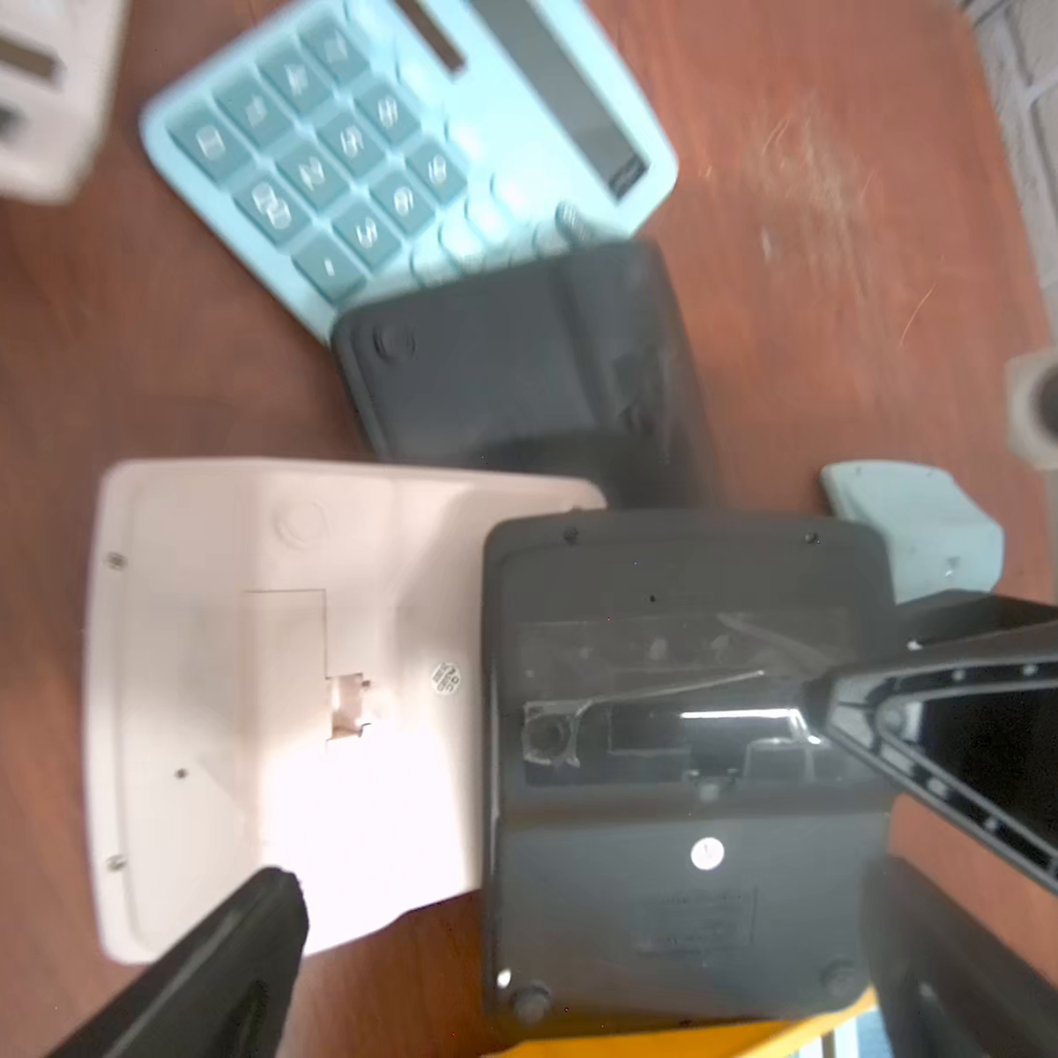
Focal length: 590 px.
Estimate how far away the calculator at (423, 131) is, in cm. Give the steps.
Actual span ≈ 15.4 cm
Edge pixels: (197, 211), (622, 62)
Span in pixels = √((622 - 197)² + (211 - 62)²) = 450 px
Distance = focal length × actual span / span in pixels = 590 × 15.4 / 450 = 20.2 cm
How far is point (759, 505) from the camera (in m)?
0.293
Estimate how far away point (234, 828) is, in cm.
14.2
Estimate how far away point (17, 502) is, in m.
0.152
